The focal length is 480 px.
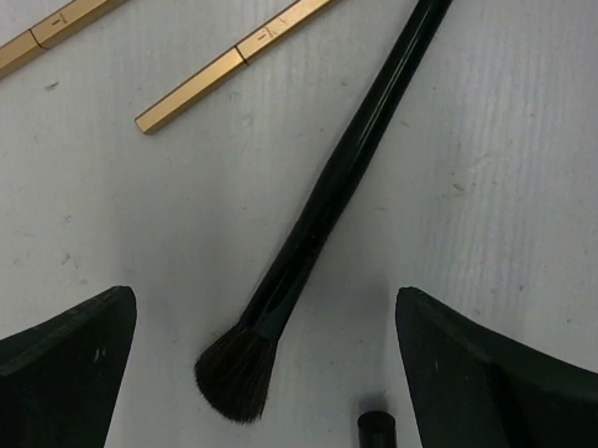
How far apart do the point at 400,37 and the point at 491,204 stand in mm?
60

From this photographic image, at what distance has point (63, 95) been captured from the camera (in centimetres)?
15.7

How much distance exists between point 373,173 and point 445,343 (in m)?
0.07

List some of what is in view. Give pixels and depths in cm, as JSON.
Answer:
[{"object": "slim black makeup brush", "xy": [353, 154], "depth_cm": 15.2}, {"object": "white table", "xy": [538, 167], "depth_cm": 15.6}]

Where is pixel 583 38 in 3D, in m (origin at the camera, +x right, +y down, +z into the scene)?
(0.085, -0.055, 0.149)

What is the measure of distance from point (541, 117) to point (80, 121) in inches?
5.82

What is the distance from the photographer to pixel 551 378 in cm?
7.8

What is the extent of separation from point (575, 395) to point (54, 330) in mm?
100

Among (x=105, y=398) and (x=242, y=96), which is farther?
(x=242, y=96)

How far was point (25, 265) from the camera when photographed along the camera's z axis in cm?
16.9

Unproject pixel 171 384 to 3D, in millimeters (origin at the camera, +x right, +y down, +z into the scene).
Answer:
(-48, 60, 175)

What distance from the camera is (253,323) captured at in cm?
16.4

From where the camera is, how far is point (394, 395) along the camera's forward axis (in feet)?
0.56

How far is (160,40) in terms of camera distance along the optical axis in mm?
153

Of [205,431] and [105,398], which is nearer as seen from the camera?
[105,398]

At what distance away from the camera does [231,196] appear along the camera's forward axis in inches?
6.36

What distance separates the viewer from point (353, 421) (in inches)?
6.88
